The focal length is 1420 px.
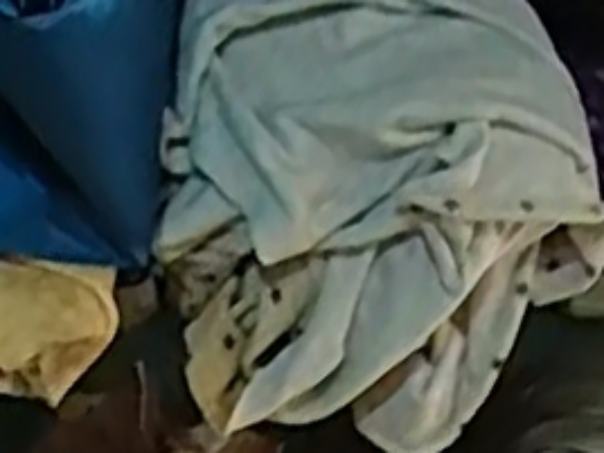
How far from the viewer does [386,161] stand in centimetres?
57.8

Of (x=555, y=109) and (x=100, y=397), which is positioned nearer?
(x=555, y=109)

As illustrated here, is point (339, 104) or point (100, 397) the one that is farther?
point (100, 397)

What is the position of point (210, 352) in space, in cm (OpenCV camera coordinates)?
(-3.8, 5.3, 60.8)

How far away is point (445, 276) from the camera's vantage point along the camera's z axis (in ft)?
1.90

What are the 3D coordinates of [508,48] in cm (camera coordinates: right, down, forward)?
(8.7, -7.6, 60.3)

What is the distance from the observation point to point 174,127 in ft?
1.97

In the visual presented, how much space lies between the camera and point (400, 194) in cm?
57.0

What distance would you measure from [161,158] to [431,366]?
0.477 ft

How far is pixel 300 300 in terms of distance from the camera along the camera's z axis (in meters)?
0.60

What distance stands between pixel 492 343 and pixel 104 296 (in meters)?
0.17

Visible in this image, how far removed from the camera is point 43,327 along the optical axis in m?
0.57

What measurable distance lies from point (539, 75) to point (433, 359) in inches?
5.16

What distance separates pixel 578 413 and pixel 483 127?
0.997 feet

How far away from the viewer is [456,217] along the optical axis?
0.56 m

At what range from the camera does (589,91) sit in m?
0.65

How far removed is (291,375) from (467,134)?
12.7 centimetres

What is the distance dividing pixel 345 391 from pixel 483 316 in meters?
0.07

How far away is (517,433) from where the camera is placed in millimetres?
814

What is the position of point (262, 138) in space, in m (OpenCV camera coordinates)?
(-0.015, -0.035, 0.575)
